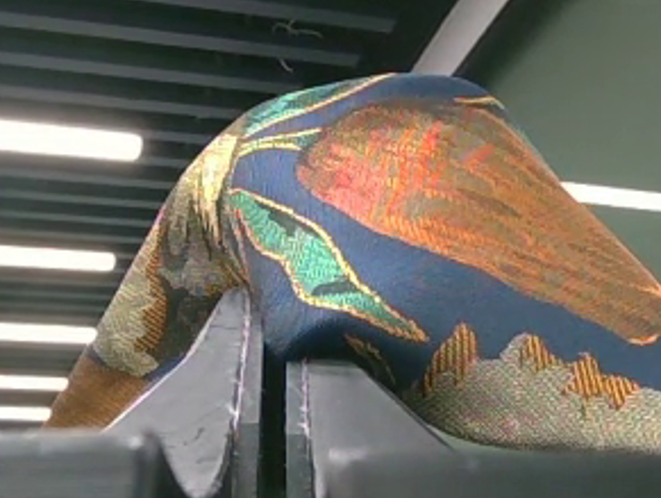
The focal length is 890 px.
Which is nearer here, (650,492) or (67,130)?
(650,492)

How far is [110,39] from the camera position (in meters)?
2.106

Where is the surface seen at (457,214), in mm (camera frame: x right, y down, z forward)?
(17, -5, 118)

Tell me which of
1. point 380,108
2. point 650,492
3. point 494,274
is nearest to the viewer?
point 650,492

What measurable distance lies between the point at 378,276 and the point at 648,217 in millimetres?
1363

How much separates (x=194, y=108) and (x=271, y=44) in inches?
12.95

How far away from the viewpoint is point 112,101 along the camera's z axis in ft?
7.433

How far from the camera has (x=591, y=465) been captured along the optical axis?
0.116 feet

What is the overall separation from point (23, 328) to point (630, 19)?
8.895 ft

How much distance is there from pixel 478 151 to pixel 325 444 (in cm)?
5.6

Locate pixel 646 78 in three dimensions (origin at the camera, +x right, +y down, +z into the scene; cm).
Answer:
(49.5, -26.8, 139.8)

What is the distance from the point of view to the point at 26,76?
2.172 metres

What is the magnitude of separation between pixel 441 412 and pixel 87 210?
9.334ft

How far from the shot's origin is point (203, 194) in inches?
5.58

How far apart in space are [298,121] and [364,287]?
36mm

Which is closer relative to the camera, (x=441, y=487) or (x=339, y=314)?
(x=441, y=487)

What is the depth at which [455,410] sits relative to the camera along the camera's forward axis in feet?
0.348

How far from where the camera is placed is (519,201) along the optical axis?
4.75 inches

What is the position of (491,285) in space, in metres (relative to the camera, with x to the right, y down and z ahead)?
(0.020, 0.004, 0.112)

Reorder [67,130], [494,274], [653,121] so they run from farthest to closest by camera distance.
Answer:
[67,130] → [653,121] → [494,274]

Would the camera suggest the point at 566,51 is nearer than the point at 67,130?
Yes

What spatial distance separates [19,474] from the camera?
3.5 centimetres

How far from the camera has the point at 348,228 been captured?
11.8 centimetres
